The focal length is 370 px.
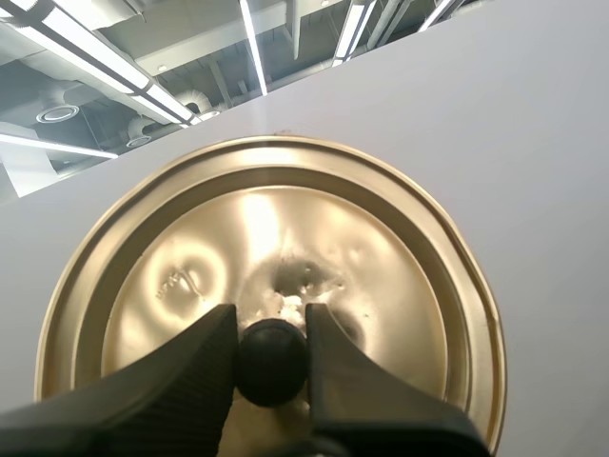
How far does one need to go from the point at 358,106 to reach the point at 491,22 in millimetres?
150

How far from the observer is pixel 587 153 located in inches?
11.33

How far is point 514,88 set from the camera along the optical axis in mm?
309

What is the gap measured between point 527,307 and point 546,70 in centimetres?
20.3

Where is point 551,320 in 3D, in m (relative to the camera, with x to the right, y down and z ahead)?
(0.164, 0.066, 0.250)

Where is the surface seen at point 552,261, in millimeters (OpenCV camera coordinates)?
(173, 27, 263)

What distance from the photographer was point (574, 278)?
0.26 m

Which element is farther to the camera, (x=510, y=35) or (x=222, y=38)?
(x=222, y=38)

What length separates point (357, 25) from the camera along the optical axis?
101.3 cm

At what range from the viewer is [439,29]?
32.6 centimetres

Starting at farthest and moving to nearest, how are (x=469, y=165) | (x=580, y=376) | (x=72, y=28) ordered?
(x=72, y=28) > (x=469, y=165) > (x=580, y=376)

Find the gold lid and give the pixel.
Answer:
(381, 239)

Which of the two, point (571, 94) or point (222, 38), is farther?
point (222, 38)

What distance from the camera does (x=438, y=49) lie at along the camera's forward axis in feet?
1.05

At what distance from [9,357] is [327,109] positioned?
0.29 meters

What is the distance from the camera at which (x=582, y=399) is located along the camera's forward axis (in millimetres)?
234

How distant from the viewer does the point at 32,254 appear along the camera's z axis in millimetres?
268

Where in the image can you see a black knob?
(271, 367)
